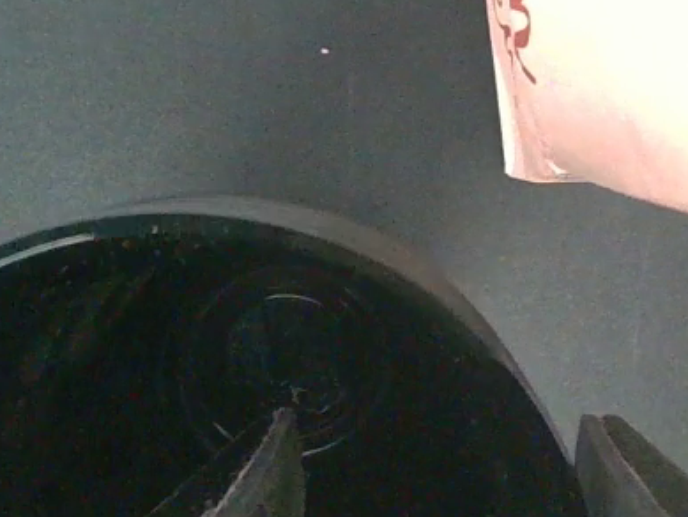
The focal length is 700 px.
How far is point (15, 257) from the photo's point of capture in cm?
7.0

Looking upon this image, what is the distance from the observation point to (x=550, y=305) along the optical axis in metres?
0.184

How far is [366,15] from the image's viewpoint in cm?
17.4

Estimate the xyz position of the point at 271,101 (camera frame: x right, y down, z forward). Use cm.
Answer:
(-1.8, -4.0, 17.8)

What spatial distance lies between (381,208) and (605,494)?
110mm

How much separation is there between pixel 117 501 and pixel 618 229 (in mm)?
135

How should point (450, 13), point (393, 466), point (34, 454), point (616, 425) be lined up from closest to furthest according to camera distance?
point (616, 425), point (34, 454), point (393, 466), point (450, 13)

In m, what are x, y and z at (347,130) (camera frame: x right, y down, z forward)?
(0.001, -0.033, 0.178)

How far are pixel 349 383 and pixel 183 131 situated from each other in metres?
0.076

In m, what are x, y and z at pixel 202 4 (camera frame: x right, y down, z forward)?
(-0.036, -0.064, 0.175)

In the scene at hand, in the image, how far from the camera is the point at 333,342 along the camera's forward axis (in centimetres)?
15.9

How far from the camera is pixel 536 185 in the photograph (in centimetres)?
18.0

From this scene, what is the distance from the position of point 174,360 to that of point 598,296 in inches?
4.33

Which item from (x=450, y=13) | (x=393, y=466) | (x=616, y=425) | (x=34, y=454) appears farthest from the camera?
(x=450, y=13)

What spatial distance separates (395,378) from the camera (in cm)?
15.5

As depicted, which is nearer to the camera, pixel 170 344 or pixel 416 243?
pixel 170 344

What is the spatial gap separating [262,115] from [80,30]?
0.050 metres

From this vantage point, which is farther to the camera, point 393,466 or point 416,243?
point 416,243

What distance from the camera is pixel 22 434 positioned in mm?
104

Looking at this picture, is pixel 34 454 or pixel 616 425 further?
pixel 34 454

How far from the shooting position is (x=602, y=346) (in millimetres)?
185

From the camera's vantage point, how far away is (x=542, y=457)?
0.262 ft

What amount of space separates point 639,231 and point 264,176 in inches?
3.99
